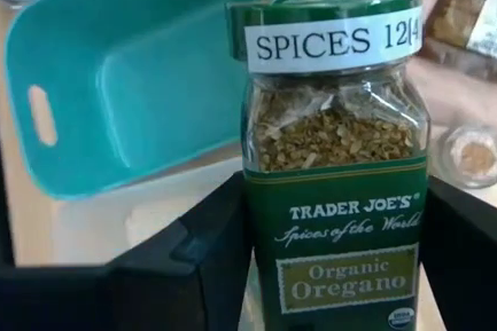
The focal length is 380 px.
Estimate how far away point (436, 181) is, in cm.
9.3
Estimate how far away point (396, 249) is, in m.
0.088
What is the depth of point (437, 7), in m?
0.279
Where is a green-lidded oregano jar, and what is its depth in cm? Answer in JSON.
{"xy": [336, 123], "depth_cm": 8.1}
